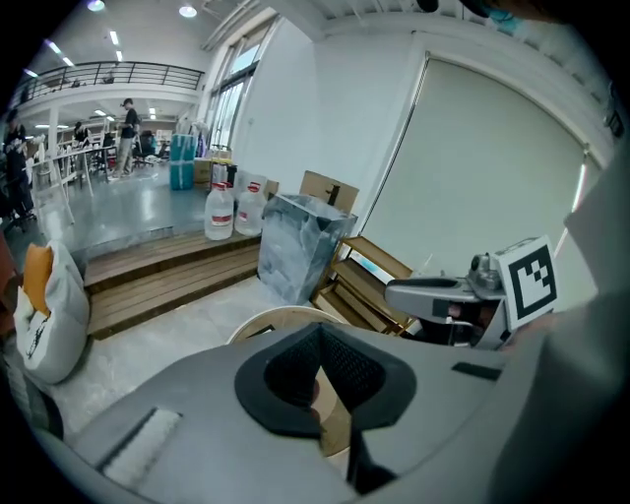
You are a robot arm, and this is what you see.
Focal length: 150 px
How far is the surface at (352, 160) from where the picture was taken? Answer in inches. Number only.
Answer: 43.1
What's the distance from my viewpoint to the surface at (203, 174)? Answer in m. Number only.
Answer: 2.116
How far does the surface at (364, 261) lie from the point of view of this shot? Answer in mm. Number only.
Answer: 1392
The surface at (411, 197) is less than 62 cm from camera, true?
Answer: no
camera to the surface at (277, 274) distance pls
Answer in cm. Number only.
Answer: 113.9
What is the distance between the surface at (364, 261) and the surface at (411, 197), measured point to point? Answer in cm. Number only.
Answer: 71.5
